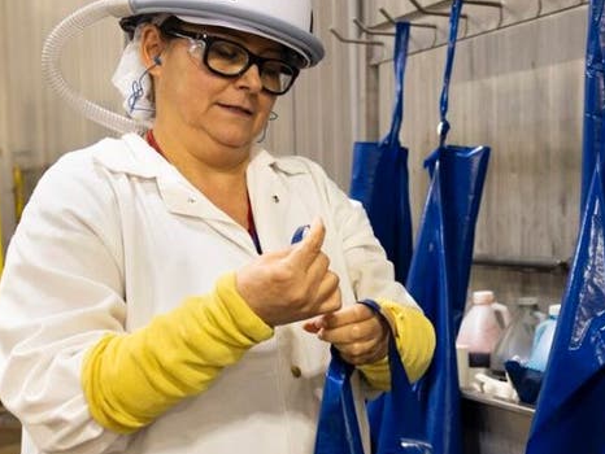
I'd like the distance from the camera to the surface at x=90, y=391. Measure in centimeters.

174.4 cm.

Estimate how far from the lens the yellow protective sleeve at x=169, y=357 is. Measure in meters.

It's roughly 1.727 m from the lens.

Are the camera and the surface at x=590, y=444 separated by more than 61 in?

Yes

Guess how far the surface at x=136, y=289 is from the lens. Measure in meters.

About 1.866 m.

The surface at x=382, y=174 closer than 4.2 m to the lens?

Yes

